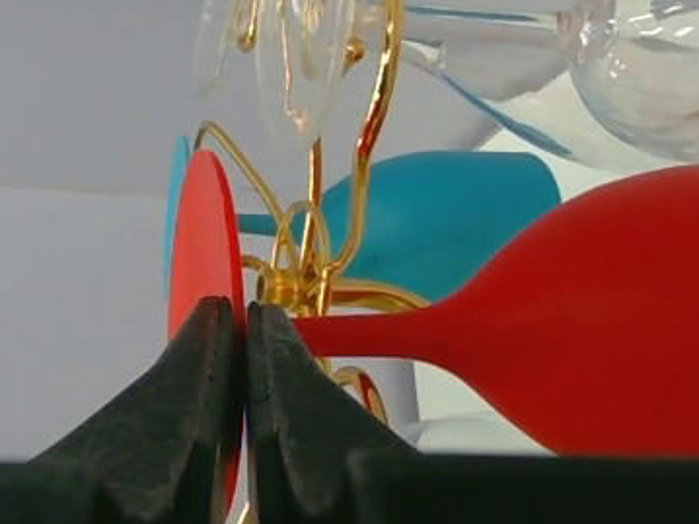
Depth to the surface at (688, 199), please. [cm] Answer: Approximately 18.9 cm.
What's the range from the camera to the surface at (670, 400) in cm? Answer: Approximately 17.6 cm.
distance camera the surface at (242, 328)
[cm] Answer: Approximately 13.7 cm.
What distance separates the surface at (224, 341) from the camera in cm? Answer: Approximately 12.3 cm.
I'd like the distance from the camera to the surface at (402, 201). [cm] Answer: Approximately 38.0 cm.
